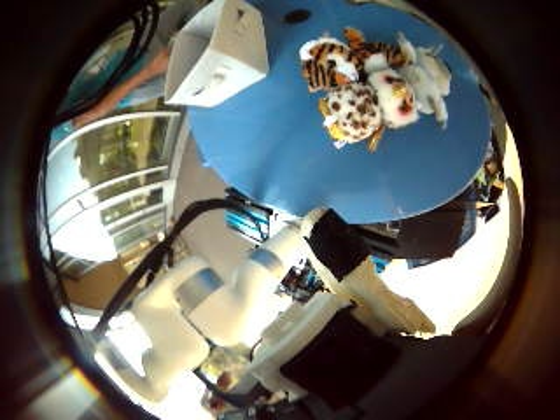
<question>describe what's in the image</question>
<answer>A fisheye view of a white robot arm beside a blue table with a pile of plush animals and an open white box on it.</answer>
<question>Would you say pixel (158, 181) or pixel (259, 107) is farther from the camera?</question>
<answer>pixel (158, 181)</answer>
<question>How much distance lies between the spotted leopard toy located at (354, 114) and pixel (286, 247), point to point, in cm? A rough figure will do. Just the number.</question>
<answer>30</answer>
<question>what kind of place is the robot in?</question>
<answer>It's an indoor room with large windows along one side.</answer>
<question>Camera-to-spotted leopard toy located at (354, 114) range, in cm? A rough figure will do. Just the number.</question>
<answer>13</answer>
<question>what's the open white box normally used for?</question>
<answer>holding or storing things</answer>
